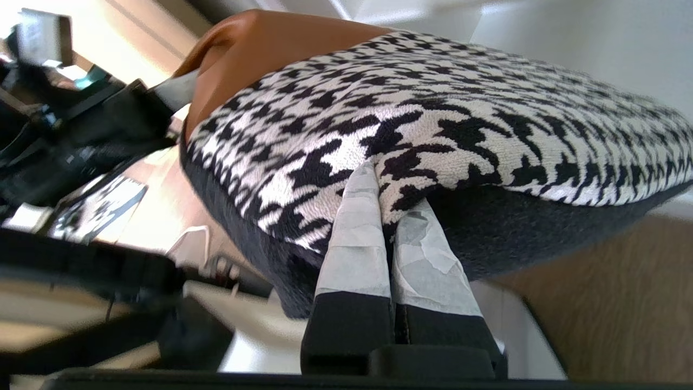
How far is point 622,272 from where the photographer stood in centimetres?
71.0

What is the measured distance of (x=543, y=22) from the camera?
1.002m

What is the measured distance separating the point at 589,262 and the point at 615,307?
0.330 feet

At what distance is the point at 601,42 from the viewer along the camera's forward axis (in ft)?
2.878

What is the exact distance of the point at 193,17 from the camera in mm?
769

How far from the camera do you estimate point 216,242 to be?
163.4 cm

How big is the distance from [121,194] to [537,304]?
7.371 feet

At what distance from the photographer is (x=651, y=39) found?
2.664ft

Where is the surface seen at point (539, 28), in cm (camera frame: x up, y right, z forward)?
(48.5, 56.0, 100.3)

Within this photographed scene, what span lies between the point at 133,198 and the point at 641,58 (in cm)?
235.3

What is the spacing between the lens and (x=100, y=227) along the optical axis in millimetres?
2006

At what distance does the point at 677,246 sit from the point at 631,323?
182 mm

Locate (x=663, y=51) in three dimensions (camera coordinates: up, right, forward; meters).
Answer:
(0.329, 0.723, 0.787)

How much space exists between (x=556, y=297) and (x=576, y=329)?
7.1 centimetres

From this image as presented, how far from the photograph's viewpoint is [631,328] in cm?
66.1

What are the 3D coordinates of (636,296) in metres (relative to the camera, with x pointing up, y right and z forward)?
(-0.198, 0.574, 0.680)

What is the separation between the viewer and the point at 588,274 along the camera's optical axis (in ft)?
2.426

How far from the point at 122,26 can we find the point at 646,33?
1.219 m
